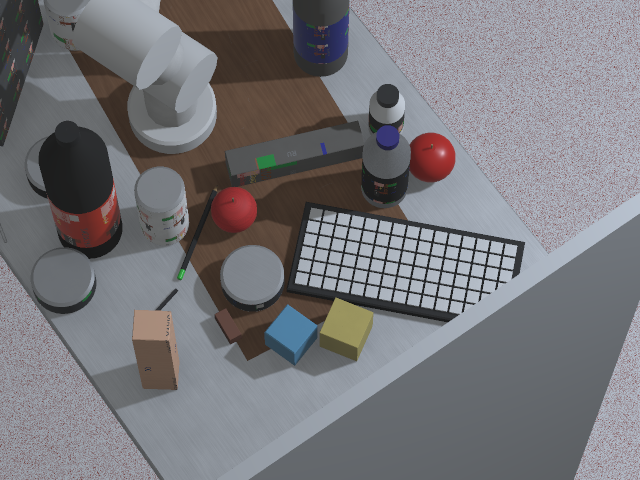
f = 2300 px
(1) The box near (156, 349) closer than 5 m to the lens? (yes/no)
Solution: yes
(2) The can near (252, 278) closer than 1 m to the lens? (yes/no)
Solution: no
(3) The point at (549, 223) closer than 1.9 m to the lens? (yes/no)
Solution: no
(4) The keyboard near (398, 263) closer than 2 m to the lens? (yes/no)
Solution: no
